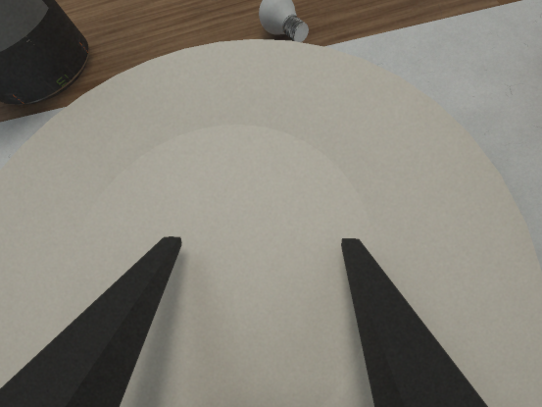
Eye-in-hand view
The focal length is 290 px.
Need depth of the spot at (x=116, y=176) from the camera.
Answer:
16.1 centimeters
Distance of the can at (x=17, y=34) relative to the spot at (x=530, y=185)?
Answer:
27.8 centimeters
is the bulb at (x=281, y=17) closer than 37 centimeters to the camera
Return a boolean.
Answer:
true
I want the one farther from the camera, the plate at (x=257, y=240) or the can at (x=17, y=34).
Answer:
the can
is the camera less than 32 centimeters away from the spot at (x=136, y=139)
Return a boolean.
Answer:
true
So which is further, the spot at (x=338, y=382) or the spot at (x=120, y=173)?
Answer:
the spot at (x=120, y=173)
